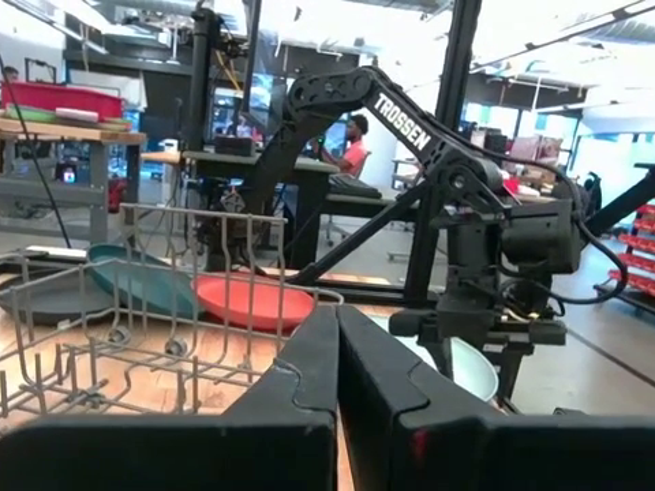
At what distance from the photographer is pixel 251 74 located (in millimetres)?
1266

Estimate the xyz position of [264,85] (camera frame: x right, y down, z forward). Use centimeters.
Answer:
(-20.3, -50.7, 139.2)

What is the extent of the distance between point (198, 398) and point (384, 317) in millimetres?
407

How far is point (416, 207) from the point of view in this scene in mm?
888

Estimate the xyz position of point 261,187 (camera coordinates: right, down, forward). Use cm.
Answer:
(-10.7, -9.3, 70.3)

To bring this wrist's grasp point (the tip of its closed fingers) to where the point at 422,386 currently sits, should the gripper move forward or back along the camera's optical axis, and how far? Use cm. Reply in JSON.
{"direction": "back", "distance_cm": 4.4}

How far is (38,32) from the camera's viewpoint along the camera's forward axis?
5.102 meters

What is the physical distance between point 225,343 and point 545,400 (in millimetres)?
2463

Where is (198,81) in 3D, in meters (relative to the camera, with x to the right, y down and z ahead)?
(-0.375, -0.476, 1.260)

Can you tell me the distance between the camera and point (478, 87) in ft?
19.578

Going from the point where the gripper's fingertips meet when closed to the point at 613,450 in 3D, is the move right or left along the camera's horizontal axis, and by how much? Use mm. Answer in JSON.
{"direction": "right", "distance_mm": 20}

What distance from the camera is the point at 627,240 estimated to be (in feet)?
16.588

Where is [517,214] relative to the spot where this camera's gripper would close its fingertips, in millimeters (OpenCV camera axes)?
(197, -53, 369)

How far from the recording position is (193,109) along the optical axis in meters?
1.287

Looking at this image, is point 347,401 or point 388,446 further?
point 347,401

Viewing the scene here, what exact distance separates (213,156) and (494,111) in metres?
5.581

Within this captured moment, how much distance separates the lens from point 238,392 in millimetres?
478

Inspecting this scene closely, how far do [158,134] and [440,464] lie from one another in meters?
5.867

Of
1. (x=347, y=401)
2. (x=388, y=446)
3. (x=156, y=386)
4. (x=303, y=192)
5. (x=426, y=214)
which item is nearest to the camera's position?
(x=388, y=446)

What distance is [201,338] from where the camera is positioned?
58.0 cm

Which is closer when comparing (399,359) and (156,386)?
(399,359)

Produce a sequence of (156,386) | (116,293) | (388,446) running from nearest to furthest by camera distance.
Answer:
(388,446)
(156,386)
(116,293)

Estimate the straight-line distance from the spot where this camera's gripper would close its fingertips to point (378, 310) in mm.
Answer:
730

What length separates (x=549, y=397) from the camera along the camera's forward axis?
253.1cm

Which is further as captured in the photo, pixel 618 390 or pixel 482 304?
pixel 618 390

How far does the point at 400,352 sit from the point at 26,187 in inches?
106.32

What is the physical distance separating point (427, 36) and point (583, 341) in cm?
427.2
